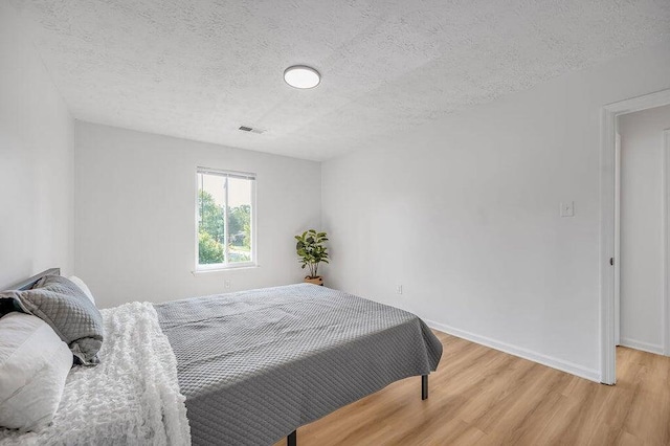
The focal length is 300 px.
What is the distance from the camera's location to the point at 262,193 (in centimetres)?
477

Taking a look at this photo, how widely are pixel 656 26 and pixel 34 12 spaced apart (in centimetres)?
378

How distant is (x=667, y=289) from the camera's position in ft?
8.96

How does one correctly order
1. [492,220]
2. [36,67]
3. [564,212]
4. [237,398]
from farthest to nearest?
[492,220]
[564,212]
[36,67]
[237,398]

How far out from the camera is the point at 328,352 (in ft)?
5.36

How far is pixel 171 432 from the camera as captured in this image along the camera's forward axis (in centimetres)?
104

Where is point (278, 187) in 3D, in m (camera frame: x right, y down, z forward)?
(-0.94, -0.59, 4.94)

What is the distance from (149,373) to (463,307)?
9.77 feet

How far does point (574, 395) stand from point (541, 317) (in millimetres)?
658

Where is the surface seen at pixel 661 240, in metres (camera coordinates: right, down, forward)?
(3.06, 0.16, 2.78)

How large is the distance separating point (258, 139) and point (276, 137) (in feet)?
0.97

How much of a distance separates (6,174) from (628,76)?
4101 millimetres

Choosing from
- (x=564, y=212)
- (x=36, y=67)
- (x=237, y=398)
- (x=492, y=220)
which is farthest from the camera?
(x=492, y=220)

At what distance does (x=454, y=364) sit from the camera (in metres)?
2.64

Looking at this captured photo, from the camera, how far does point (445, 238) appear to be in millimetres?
3408

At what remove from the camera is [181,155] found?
13.3 feet

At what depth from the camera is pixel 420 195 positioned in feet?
12.1

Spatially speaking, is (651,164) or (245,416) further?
(651,164)

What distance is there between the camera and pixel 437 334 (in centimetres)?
338

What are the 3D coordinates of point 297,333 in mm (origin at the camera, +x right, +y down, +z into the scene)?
(-233, 693, 1855)

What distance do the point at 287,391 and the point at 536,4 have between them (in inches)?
98.1

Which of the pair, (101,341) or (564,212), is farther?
(564,212)
